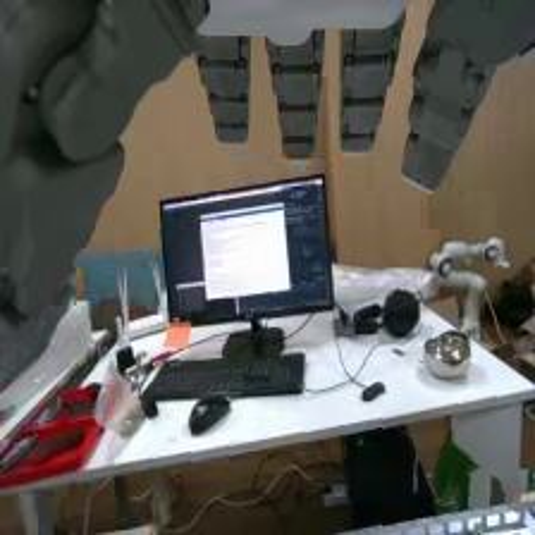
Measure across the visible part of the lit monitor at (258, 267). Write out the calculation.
Actual size ≈ 53.9 cm
Opposite edges: (167, 276), (331, 261)
Size in the image = √((331 − 167)² + (276 − 261)²) = 165 px
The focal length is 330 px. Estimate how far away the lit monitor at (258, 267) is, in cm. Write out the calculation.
Distance from the camera = focal length × actual size / size in the image = 330 × 53.9 / 165 = 107.8 cm
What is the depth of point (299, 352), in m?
0.99
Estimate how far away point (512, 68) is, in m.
2.66
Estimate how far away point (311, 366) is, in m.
0.94
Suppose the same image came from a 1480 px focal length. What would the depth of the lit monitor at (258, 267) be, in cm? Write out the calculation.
Distance from the camera = focal length × actual size / size in the image = 1480 × 53.9 / 165 = 483.5 cm
